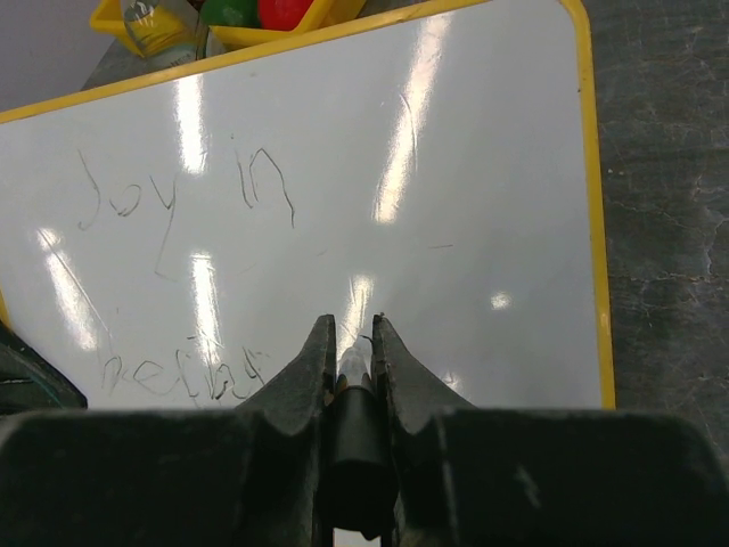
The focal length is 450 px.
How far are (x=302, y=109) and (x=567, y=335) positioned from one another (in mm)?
166

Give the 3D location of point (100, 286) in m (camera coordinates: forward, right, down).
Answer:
(0.262, -0.155, 0.007)

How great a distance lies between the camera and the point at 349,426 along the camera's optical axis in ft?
0.28

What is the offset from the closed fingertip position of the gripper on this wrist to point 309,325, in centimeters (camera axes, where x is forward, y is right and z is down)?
(8.6, -2.6, 0.9)

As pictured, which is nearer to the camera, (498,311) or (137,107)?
(498,311)

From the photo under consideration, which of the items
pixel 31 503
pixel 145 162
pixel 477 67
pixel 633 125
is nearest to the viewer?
pixel 31 503

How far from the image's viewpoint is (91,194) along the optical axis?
25.2 centimetres

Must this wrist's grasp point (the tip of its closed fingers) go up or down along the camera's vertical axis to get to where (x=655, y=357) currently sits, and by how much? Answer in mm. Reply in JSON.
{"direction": "down", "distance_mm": 31}

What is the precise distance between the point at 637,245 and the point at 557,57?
0.16 meters

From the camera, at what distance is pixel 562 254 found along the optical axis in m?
0.20

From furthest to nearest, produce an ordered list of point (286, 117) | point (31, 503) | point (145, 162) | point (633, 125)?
1. point (633, 125)
2. point (145, 162)
3. point (286, 117)
4. point (31, 503)

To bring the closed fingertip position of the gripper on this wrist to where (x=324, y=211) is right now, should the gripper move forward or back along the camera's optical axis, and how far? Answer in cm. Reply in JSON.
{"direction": "forward", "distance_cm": 7.3}

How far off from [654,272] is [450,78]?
0.611 feet

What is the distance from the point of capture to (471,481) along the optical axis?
0.117 feet

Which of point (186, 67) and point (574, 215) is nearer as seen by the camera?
point (574, 215)

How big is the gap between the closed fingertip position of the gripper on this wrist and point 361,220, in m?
0.08

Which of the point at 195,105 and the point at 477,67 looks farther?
the point at 195,105

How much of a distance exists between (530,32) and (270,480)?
0.20 m

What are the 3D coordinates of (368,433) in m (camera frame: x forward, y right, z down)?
(0.084, 0.001, 0.030)

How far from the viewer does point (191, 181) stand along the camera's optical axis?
0.24 meters

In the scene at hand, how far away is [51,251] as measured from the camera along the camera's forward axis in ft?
0.87

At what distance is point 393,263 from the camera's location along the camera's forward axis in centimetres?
21.9

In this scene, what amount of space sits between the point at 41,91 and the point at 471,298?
2.448ft

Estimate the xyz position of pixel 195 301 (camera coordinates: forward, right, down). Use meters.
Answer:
(0.249, -0.094, 0.015)

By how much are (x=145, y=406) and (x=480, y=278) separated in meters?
0.21

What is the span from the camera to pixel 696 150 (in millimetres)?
295

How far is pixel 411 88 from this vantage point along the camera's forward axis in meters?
0.20
